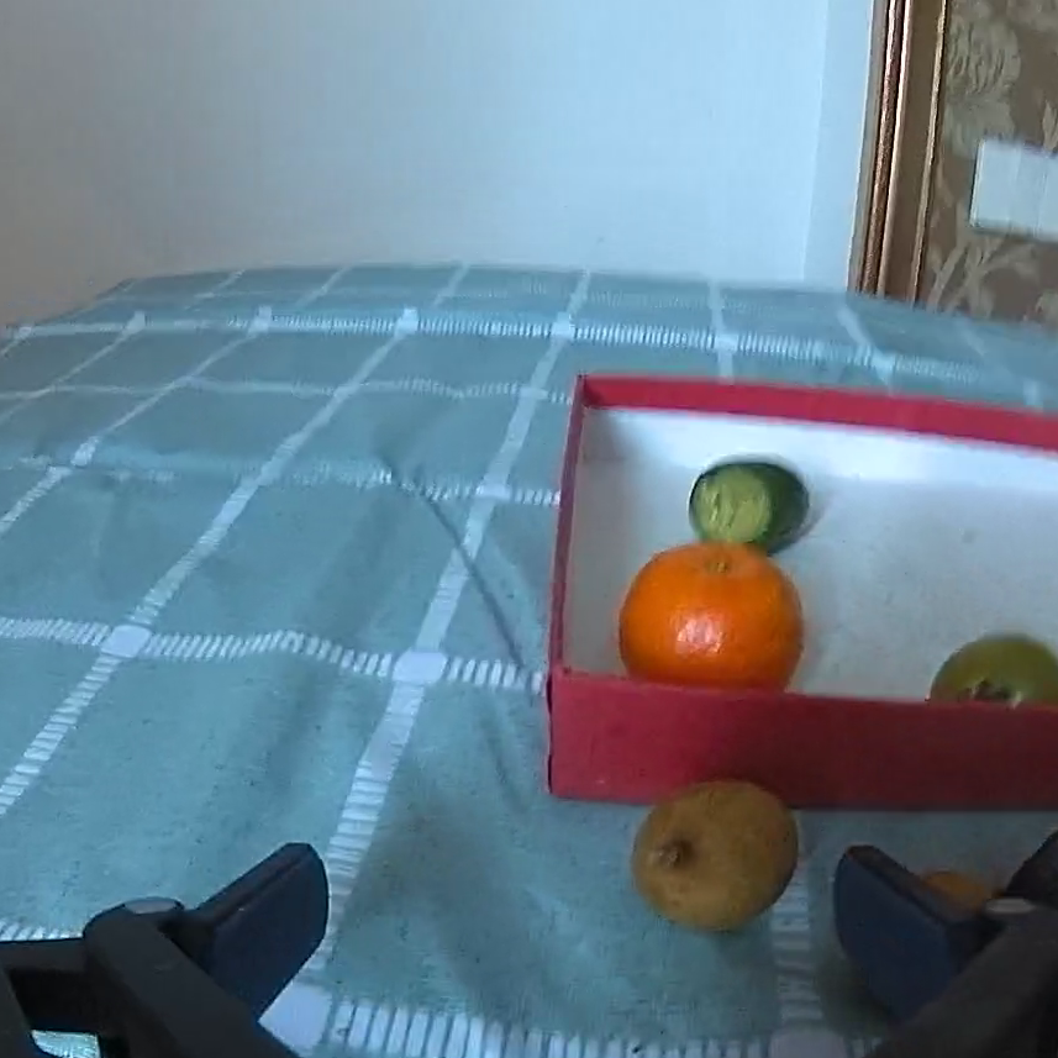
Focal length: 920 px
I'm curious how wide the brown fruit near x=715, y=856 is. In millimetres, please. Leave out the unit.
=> 30
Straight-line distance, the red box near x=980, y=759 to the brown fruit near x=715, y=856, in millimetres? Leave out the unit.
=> 68
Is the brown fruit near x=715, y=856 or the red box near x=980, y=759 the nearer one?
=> brown fruit
